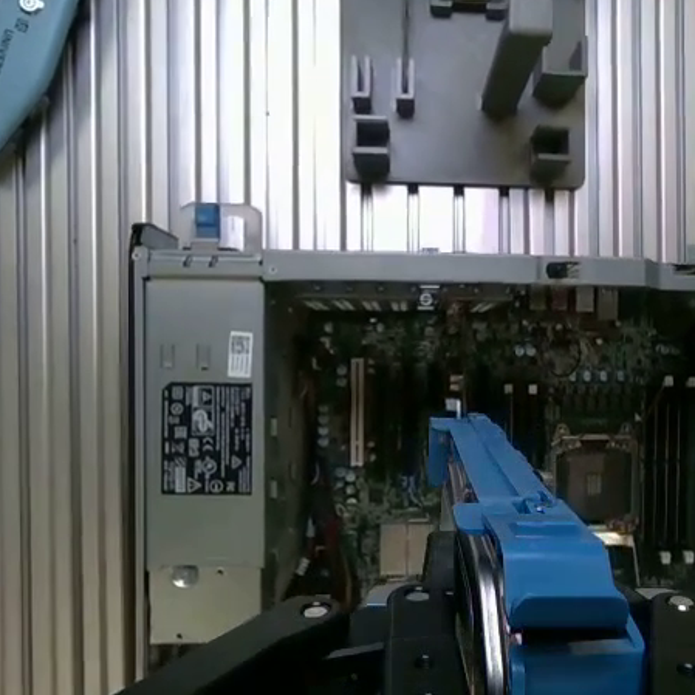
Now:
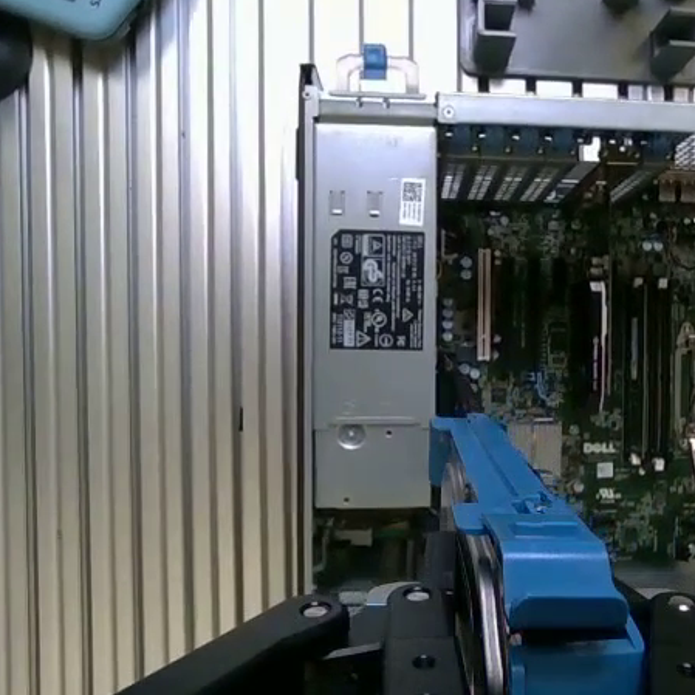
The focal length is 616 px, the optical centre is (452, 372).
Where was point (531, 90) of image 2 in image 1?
[414, 194]
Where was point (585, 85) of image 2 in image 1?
[467, 190]
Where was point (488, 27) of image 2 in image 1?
[361, 144]
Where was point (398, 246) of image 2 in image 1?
[227, 397]
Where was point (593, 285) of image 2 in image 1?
[449, 402]
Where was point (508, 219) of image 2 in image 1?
[384, 325]
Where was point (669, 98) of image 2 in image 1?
[550, 201]
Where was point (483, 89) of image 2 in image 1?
[365, 195]
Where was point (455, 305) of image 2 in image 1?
[332, 410]
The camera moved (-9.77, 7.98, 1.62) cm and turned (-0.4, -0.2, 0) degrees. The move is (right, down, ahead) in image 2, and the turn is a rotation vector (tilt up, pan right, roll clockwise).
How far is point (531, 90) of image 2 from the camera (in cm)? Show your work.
Match in image 1: (414, 194)
Lens distortion: small
With the camera's turn undone = (414, 194) rotated by (0.4, 0.2, 0) degrees = (416, 189)
Shift in x = 416 - 531 = -115 px
Pixels from centre = 416 - 452 = -36 px
Depth = (focal length · move right - pixels from centre · move ahead) / shift = (616 · (-9.77) - (-36) · 1.62) / (-115) = (-6018.32 - (-58.32)) / (-115) = -5960 / (-115) = 51.8 cm
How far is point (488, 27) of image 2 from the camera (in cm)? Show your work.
Match in image 1: (361, 144)
Lens distortion: small
With the camera's turn undone = (361, 144) rotated by (0.4, 0.2, 0) degrees = (363, 139)
Shift in x = 363 - 488 = -125 px
Pixels from centre = 363 - 452 = -89 px
Depth = (focal length · move right - pixels from centre · move ahead) / shift = (616 · (-9.77) - (-89) · 1.62) / (-125) = (-6018.32 - (-144.18)) / (-125) = -5874.14 / (-125) = 47.0 cm
